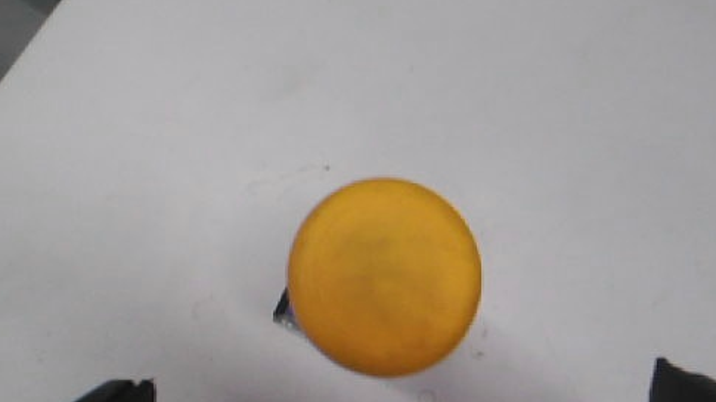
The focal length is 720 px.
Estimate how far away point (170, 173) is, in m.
0.209
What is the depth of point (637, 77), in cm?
23.6
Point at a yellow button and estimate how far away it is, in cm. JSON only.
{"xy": [383, 274], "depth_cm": 13.8}
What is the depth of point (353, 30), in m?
0.225
